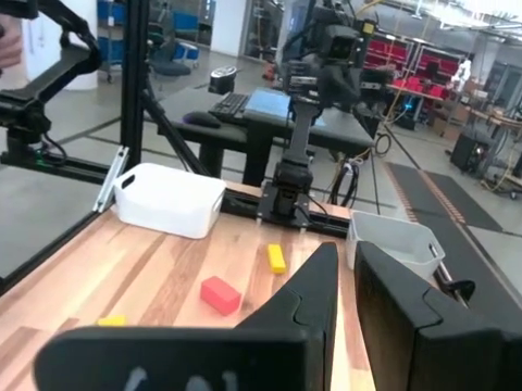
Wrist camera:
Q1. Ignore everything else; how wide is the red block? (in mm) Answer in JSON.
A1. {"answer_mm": 39}

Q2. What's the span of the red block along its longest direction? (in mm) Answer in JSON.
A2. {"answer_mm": 68}

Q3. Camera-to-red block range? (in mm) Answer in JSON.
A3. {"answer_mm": 550}

